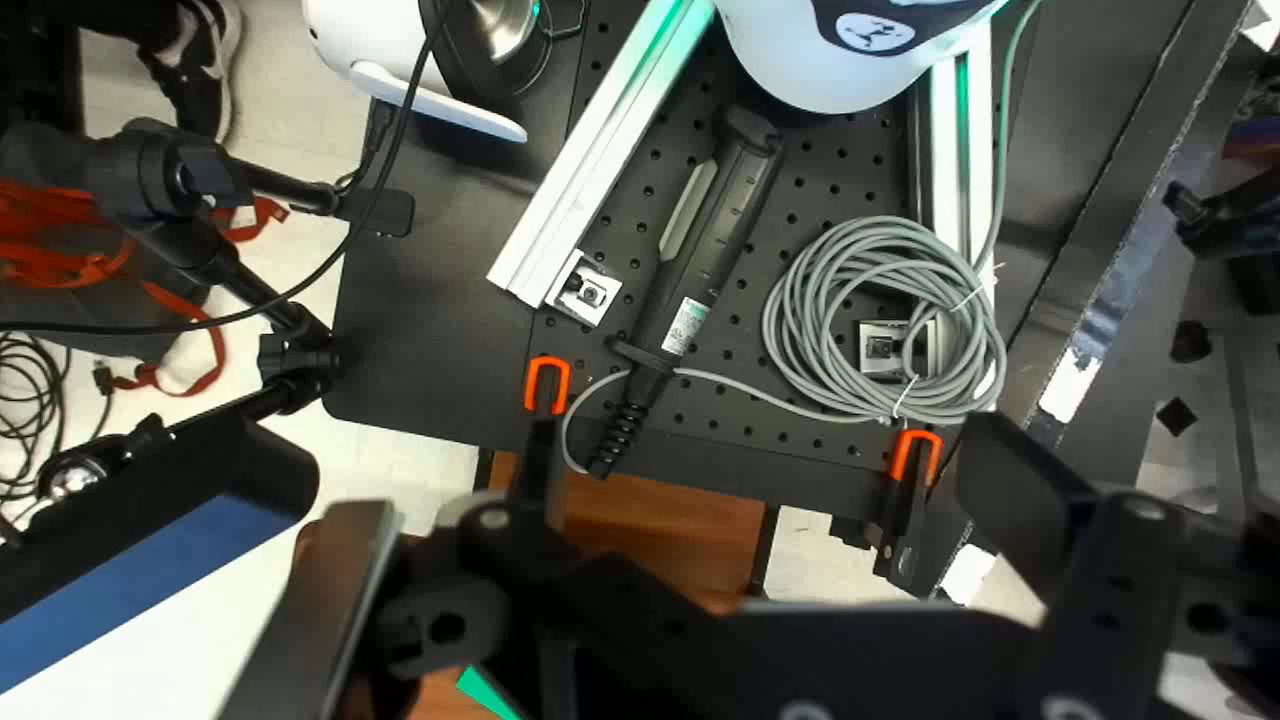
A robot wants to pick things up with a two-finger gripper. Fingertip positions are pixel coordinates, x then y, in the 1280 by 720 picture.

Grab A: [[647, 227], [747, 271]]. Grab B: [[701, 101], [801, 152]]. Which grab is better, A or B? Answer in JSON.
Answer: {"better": "A", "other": "off_balance"}

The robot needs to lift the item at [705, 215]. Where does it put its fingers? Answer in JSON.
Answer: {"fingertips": [[633, 286], [713, 326]]}

